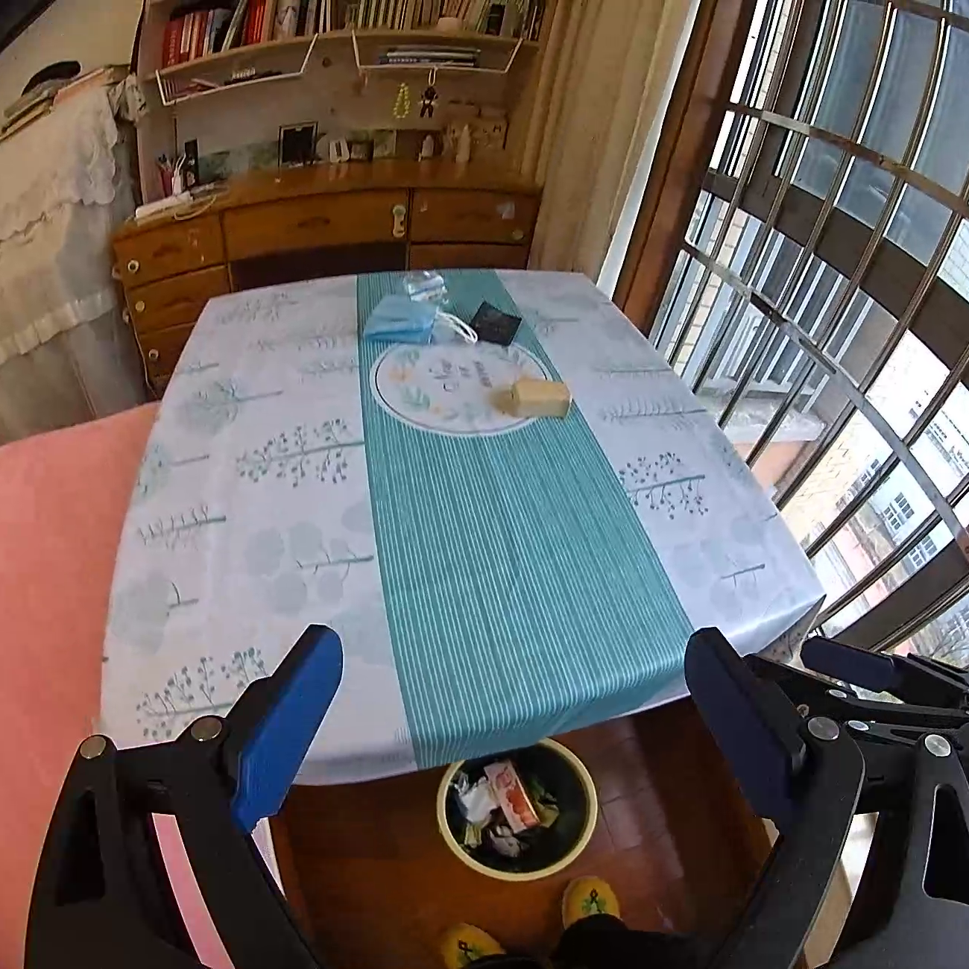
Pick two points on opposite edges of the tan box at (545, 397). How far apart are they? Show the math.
Real size ~ 6.2 cm
Endpoints: (510, 396), (570, 398)
Apparent size = sqrt((570 - 510)**2 + (398 - 396)**2) = 60 px
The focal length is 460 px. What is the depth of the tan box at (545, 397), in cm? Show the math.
Depth = focal length * real size / apparent size = 460 * 6.2 / 60 = 47.5 cm
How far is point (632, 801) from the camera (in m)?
0.819
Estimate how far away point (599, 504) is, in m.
0.415
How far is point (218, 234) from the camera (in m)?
0.828
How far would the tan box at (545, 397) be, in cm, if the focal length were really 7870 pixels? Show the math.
Depth = focal length * real size / apparent size = 7870 * 6.2 / 60 = 813.2 cm
